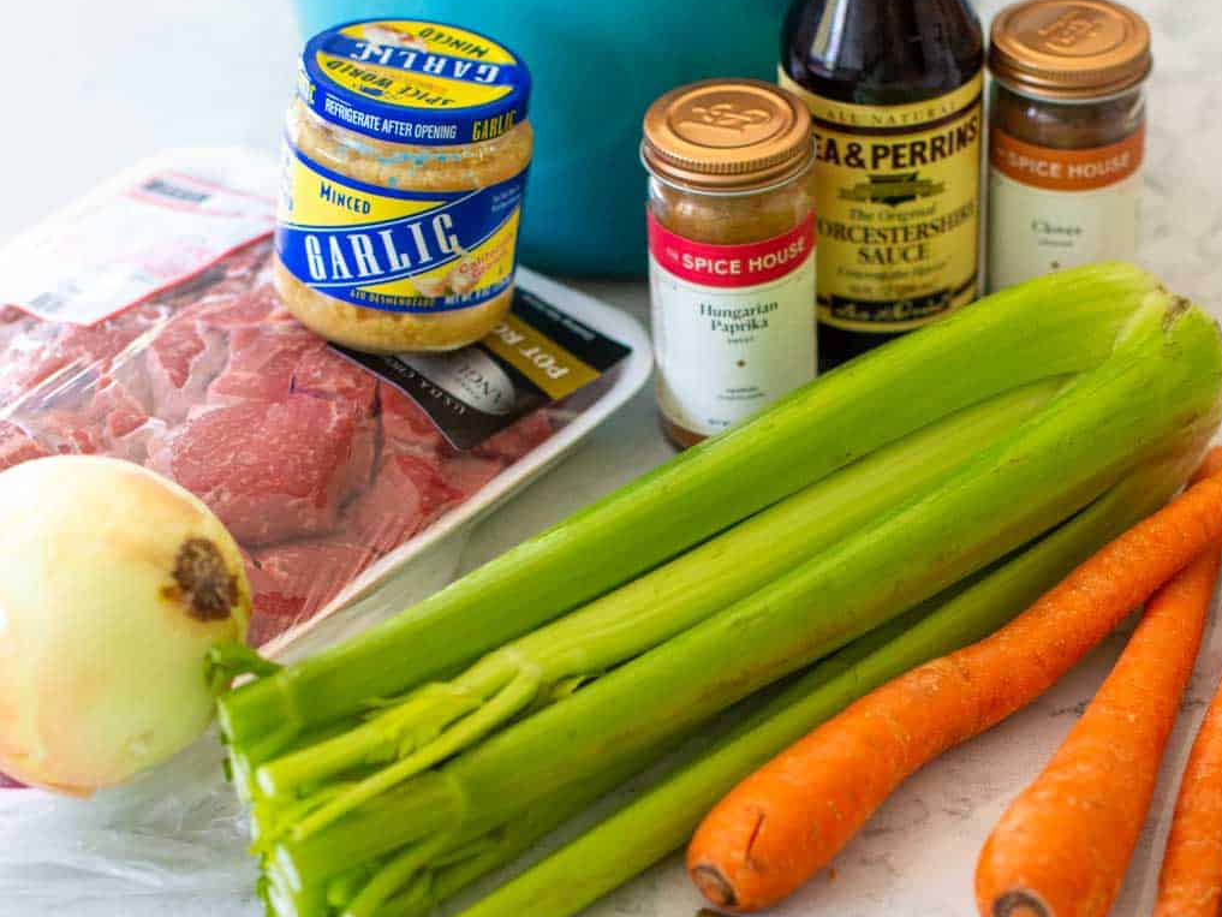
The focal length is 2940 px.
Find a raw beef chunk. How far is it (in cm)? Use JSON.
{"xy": [266, 464], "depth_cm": 81.5}
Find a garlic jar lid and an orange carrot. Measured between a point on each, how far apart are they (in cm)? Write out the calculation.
Garlic jar lid: pixel (416, 81), depth ≈ 83.8 cm
Orange carrot: pixel (959, 695), depth ≈ 76.3 cm
Difference in the image plane ≈ 22.4 cm
Depth difference = 83.8 - 76.3 = 7.5 cm
Total distance = √(difference in the image plane² + depth difference²) = √(22.4² + 7.5²) = 23.6 cm
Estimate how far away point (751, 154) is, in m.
0.804
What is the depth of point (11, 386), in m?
0.842
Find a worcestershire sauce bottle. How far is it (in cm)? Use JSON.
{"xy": [889, 48], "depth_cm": 83.1}
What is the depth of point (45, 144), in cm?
102.4
